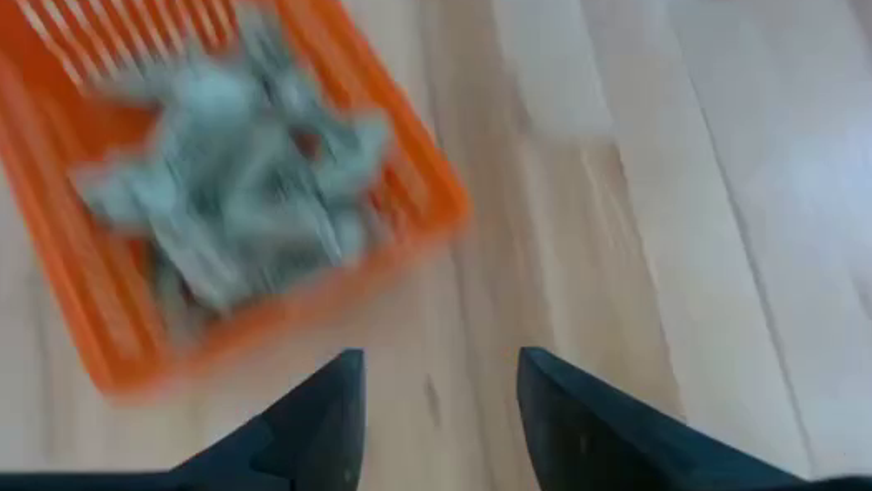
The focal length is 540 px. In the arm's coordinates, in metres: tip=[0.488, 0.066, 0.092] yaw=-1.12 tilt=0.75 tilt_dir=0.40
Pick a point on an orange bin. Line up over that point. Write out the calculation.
Orange bin: pixel (42, 30)
Spot straight below the gripper: (417, 430)
Error right in the image ≈ -0.137 m
Error up in the image ≈ 0.133 m
Image right, in the arm's axes = (cos(yaw), sin(yaw)) = (cos(-1.12), sin(-1.12)) = (0.436, -0.900)
Image up, in the arm's axes = (-sin(yaw), cos(yaw)) = (0.900, 0.436)
Move = error right × image right + error up × image up = -0.137 × (0.436, -0.900) + 0.133 × (0.900, 0.436) = (0.060, 0.181) m
Target = tip + move = (0.488, 0.066) + (0.060, 0.181) = (0.548, 0.247) m
Distance to move = √(0.060² + 0.181²) = 0.191 m
Lined up already (within 0.02 m)? 0.191 ≥ 0.02, so no
